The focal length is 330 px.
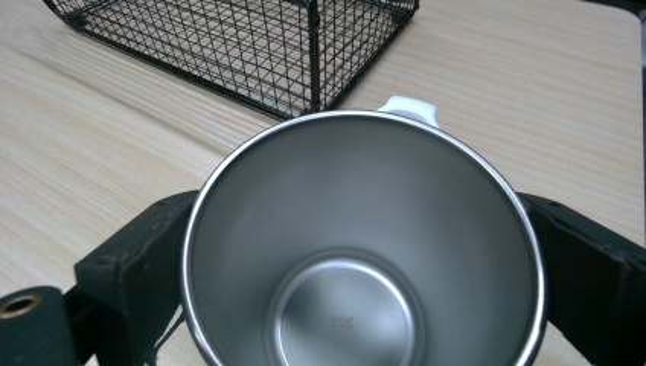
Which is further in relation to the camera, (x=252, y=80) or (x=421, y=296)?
(x=252, y=80)

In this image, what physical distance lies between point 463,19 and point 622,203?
0.234 metres

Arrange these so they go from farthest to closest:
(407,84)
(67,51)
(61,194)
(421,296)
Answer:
(67,51), (407,84), (61,194), (421,296)

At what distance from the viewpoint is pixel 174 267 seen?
7.1 cm

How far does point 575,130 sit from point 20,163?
0.416 metres

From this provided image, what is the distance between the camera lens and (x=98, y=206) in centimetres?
21.9

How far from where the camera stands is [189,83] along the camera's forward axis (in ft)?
0.957

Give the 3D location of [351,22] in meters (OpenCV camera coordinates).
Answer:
(0.030, -0.166, 0.342)

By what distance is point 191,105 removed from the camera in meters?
0.274

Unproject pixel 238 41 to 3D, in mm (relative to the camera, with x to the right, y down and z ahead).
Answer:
(-80, -134, 315)

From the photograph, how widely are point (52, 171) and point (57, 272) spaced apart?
0.273ft

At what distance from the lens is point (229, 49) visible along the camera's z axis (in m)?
0.314

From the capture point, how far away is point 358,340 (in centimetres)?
9.6

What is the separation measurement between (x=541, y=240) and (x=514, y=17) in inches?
14.51

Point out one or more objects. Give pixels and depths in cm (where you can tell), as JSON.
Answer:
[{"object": "black wire basket", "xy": [250, 46]}, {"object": "steel cup", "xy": [361, 244], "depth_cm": 10.4}]

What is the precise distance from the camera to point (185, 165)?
237mm

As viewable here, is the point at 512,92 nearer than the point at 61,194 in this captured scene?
No

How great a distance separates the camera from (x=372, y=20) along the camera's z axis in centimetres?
31.3
